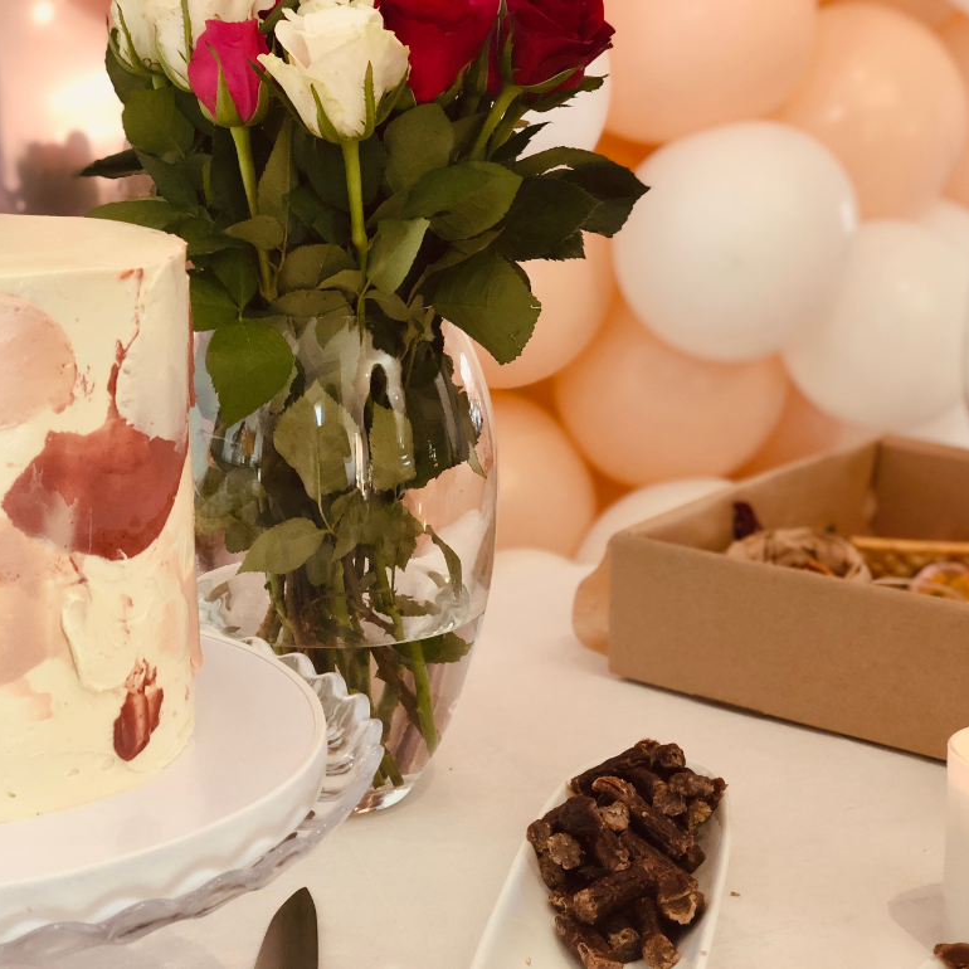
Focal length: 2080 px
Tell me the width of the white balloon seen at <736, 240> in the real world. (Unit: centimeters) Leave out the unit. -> 20
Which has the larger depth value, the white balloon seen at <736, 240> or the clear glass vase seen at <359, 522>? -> white balloon
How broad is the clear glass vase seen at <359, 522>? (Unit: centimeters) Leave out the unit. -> 16
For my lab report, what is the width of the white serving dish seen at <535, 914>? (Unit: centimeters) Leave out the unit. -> 10
